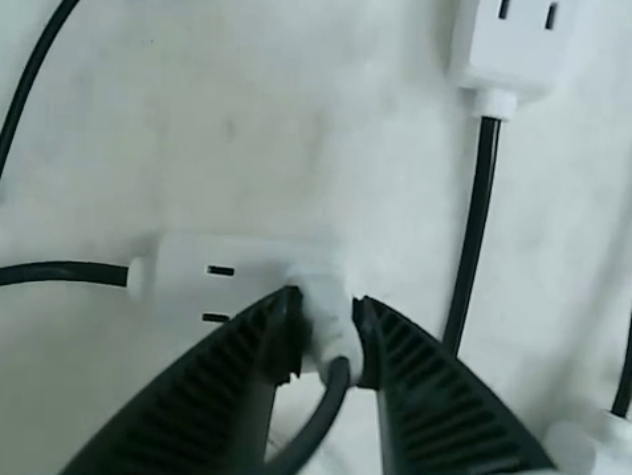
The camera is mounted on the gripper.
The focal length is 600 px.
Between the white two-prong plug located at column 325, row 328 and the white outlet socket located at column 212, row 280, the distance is 5.8 centimetres.
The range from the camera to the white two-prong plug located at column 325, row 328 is 12.1 centimetres.
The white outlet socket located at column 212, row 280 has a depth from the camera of 16.9 centimetres.
